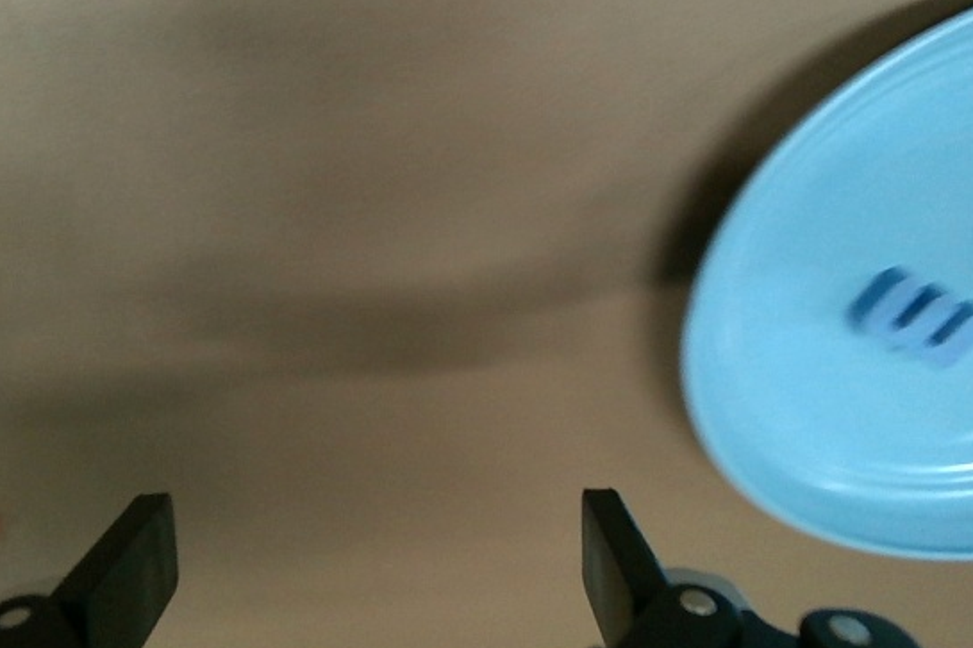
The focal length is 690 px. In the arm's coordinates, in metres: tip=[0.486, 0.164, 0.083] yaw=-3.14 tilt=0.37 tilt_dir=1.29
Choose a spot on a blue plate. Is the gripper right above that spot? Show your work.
Blue plate: at (839, 340)
Where the gripper would land: (419, 305)
Error right in the image: about 0.141 m
Error up in the image: about -0.003 m
Image right, in the arm's axes = (cos(yaw), sin(yaw)) = (cos(-3.14), sin(-3.14)) = (-1.000, -0.002)
Image up, in the arm's axes = (-sin(yaw), cos(yaw)) = (0.002, -1.000)
Move = error right * image right + error up * image up = 0.141 * (-1.000, -0.002) + (-0.003) * (0.002, -1.000) = (-0.141, 0.003) m
Target = tip + move = (0.486, 0.164) + (-0.141, 0.003) = (0.345, 0.167) m
Distance to move = sqrt((-0.141)^2 + 0.003^2) = 0.141 m
Lined up (within 0.02 m)? 0.141 >= 0.02, so no
